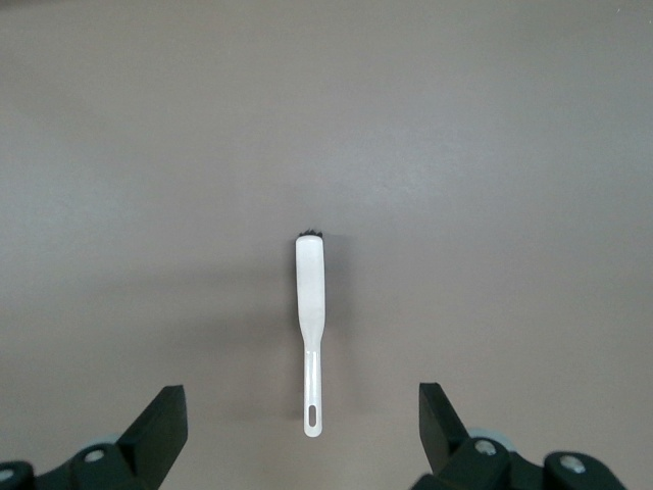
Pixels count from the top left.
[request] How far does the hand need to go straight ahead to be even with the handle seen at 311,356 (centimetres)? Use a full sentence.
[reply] Ignoring sideways offset, the handle seen at 311,356 is ahead of the fingertips along the tool axis by 38.4 cm.
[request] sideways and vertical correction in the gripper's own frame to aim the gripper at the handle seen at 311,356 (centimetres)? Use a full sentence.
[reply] It's 1.0 cm to the left and 14.2 cm down in the gripper's frame.
